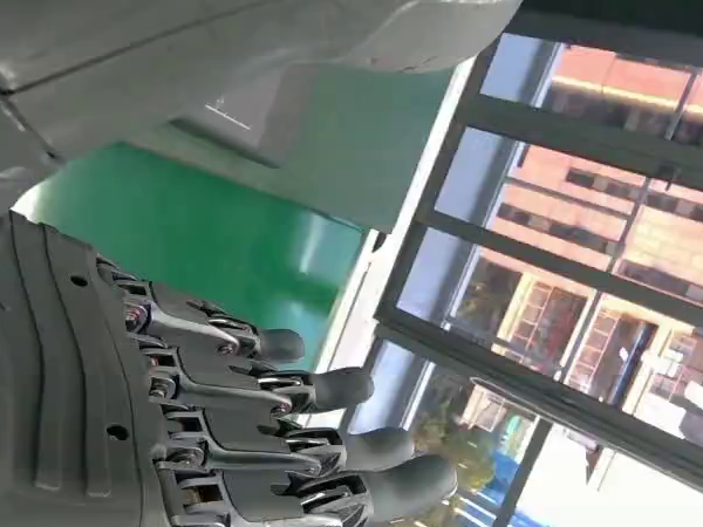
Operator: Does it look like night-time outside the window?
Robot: No, it's daylight.
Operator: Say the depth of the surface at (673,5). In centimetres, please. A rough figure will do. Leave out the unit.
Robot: 27
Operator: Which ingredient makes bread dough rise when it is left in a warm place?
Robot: Yeast
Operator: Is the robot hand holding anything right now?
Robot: No, its visible fingers are stretched out and not holding anything.
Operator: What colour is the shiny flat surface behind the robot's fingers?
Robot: Green
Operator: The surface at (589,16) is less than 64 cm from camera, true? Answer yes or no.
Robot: Yes.
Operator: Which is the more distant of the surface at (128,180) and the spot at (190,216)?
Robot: spot at (190,216)
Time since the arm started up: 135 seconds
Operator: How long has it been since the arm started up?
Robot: It has been 135 seconds since the arm started up.
